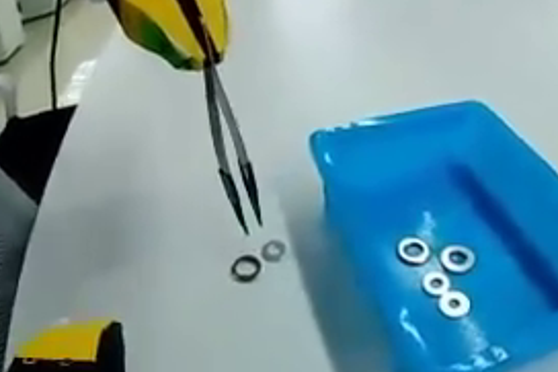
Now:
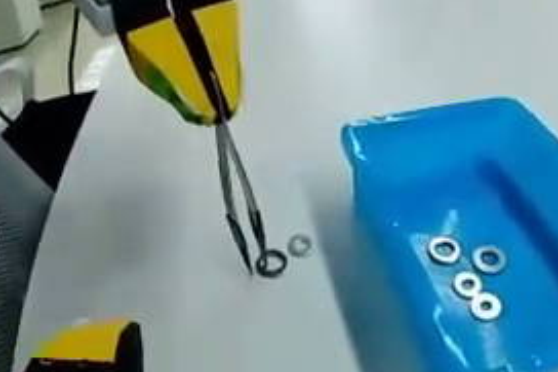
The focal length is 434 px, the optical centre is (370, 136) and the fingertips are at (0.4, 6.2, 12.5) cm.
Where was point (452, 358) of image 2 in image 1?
[421, 355]
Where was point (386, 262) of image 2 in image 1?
[356, 264]
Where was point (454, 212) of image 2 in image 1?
[424, 214]
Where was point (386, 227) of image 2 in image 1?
[356, 230]
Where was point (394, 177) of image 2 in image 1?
[363, 183]
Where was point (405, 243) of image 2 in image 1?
[374, 245]
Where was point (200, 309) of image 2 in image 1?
[179, 311]
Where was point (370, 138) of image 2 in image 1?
[338, 146]
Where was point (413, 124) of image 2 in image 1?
[381, 130]
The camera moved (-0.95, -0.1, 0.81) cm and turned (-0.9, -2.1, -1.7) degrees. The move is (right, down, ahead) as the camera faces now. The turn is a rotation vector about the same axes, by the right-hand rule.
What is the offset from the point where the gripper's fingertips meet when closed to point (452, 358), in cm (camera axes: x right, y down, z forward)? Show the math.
Same point in image 1: (421, 355)
Lens distortion: too large to triangulate
Depth by eye ~ 13.8 cm
Right of the camera ~ 2.9 cm
Down from the camera ~ 7.9 cm
Offset = (right, down, depth) - fingertips = (2.9, 7.9, 13.8) - (0.4, 6.2, 12.5) = (2.5, 1.7, 1.3) cm
Between the fingers? maybe
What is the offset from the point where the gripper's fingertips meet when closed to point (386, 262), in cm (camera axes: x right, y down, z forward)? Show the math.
Same point in image 1: (356, 264)
Lens distortion: small
Corrected for the turn = (356, 264) rotated by (0.9, 2.1, 1.7) degrees = (368, 256)
Shift in x = 368 - 386 = -18 px
Pixels from centre = 368 - 370 = -2 px
Depth = (focal length * move right - pixels from centre * move ahead) / shift = (434 * (-0.95) - (-2) * 0.81) / (-18) = (-412.3 - (-1.62)) / (-18) = -410.68 / (-18) = 22.8 cm
Right of the camera ~ 0.9 cm
Down from the camera ~ 6.8 cm
Offset = (right, down, depth) - fingertips = (0.9, 6.8, 22.8) - (0.4, 6.2, 12.5) = (0.5, 0.6, 10.3) cm
Between the fingers? no
